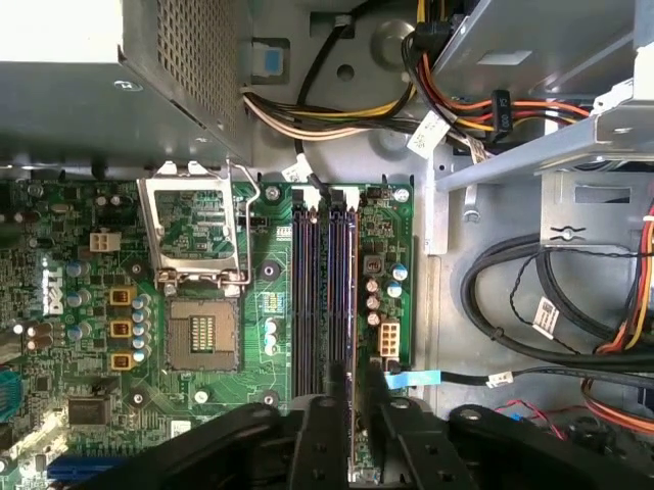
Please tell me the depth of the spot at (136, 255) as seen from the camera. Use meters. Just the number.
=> 0.227
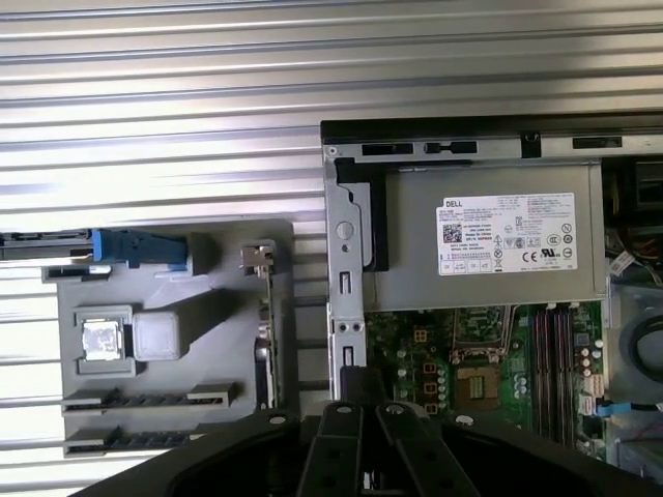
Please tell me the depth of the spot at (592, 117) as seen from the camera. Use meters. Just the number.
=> 0.215
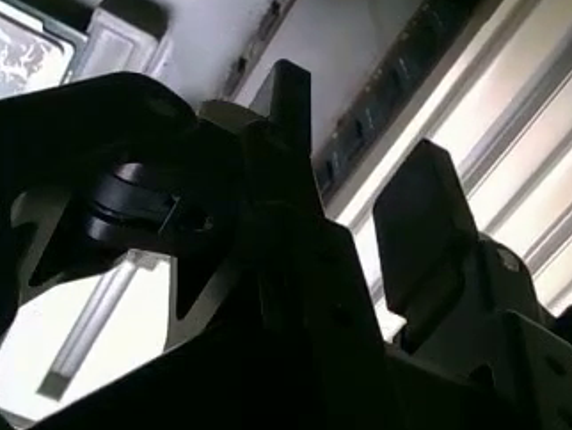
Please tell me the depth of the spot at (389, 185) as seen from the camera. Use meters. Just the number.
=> 0.152
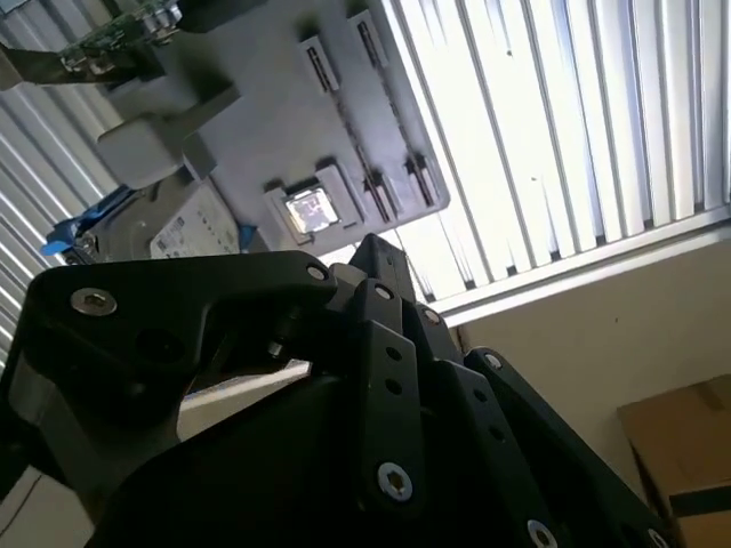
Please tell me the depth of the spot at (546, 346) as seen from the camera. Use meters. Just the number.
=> 1.225
